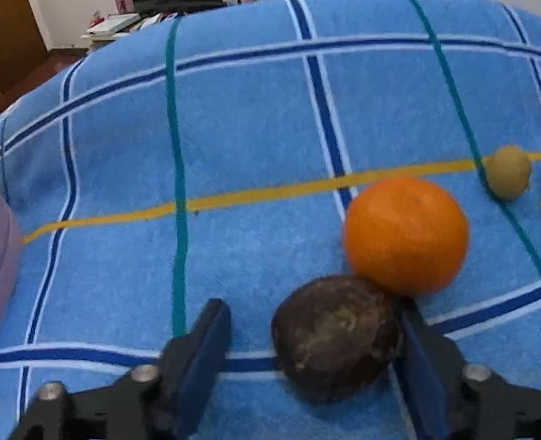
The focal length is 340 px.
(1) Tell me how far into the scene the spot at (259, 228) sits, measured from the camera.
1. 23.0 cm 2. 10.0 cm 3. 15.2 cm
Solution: 3
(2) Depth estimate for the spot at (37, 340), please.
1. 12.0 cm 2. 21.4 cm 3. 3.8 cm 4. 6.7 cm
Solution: 1
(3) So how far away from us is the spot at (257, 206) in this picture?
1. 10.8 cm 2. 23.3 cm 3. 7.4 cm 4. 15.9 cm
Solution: 4
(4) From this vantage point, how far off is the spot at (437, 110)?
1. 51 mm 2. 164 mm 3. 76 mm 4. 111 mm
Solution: 2
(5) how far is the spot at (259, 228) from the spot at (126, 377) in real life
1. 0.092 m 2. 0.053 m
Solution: 1
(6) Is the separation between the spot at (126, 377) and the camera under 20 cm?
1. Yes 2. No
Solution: 1
